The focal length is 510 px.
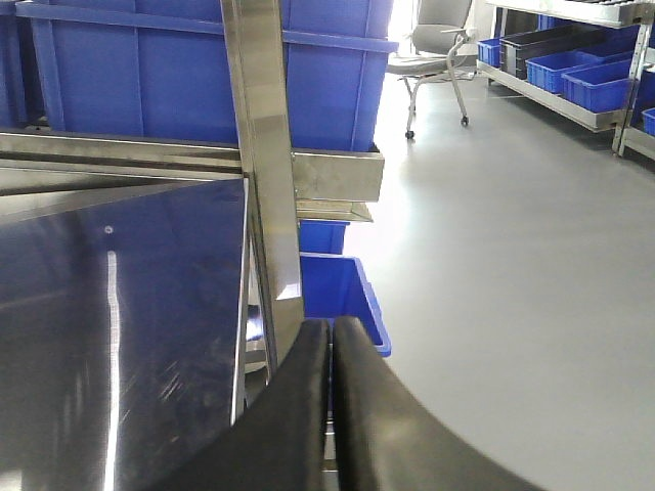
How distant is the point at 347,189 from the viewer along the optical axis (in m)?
0.70

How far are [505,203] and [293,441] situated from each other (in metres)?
2.39

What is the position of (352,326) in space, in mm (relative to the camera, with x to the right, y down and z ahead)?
(6, 22, 111)

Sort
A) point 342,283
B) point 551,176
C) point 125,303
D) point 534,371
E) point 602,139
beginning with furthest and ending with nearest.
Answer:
point 602,139, point 551,176, point 534,371, point 342,283, point 125,303

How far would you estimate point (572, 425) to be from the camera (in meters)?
1.20

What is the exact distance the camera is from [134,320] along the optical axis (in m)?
0.37

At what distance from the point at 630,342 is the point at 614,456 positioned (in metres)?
0.44

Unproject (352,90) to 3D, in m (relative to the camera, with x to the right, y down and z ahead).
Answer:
(0.035, -0.187, 0.685)

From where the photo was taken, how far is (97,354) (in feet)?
1.11

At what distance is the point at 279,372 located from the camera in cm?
9.1

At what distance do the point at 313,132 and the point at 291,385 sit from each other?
64.2 centimetres

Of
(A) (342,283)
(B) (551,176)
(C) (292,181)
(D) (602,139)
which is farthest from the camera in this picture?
(D) (602,139)

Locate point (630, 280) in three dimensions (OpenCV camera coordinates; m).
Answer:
(1.027, 0.177, 1.727)

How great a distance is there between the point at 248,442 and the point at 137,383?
0.896 ft

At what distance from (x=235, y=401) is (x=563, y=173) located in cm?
265.4

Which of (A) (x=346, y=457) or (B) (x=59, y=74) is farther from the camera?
(B) (x=59, y=74)

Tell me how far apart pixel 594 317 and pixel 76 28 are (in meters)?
1.54

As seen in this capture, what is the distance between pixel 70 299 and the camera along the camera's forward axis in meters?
0.40

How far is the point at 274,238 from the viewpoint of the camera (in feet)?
2.18

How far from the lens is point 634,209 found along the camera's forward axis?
86.85 inches

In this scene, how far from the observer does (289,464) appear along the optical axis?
0.207ft

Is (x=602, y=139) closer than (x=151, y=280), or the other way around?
(x=151, y=280)

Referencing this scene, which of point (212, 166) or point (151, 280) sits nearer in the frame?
point (151, 280)
